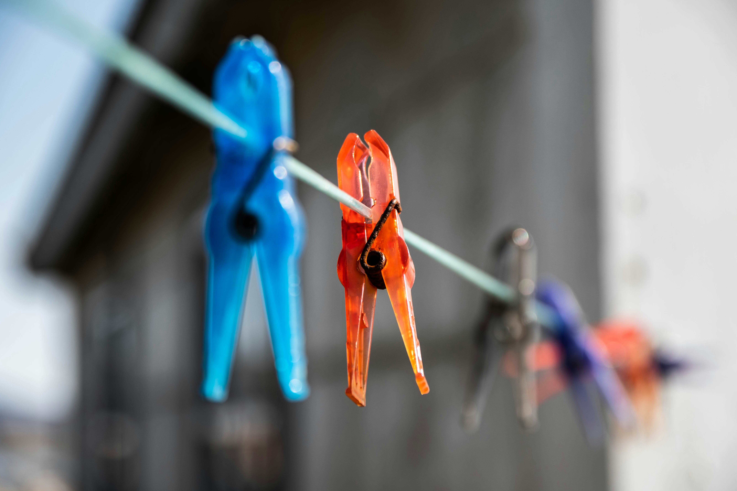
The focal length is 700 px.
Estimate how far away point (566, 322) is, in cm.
28.3
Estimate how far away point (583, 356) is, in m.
0.28
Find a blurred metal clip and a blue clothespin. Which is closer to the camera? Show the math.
Blurred metal clip: at (506, 331), depth ≈ 25.8 cm
Blue clothespin: at (255, 219), depth ≈ 17.0 cm
Depths: 17.0 < 25.8
Closer: blue clothespin
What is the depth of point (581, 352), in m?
0.28
